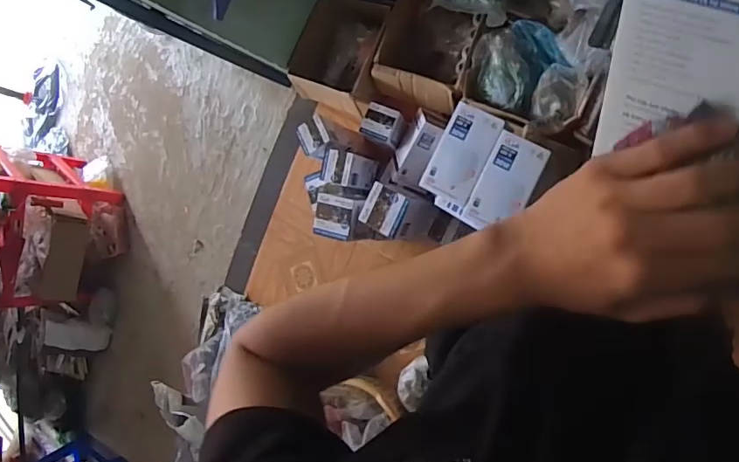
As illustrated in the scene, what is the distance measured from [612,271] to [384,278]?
16.0 cm

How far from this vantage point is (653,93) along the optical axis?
0.275 metres

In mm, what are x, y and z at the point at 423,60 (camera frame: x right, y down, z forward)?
(146, -500, 1534)

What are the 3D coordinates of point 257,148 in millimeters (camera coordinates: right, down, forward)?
(-411, -278, 1896)

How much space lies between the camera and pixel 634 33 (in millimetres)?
271

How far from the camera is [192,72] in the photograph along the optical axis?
2.033 m

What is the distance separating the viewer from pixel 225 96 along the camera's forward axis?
6.434ft

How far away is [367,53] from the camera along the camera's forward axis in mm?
1426

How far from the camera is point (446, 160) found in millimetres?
1021

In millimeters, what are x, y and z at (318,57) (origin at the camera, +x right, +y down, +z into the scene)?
(-178, -528, 1635)

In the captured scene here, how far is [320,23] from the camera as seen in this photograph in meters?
1.595

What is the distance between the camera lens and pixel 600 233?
269 millimetres

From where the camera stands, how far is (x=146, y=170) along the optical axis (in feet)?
7.026
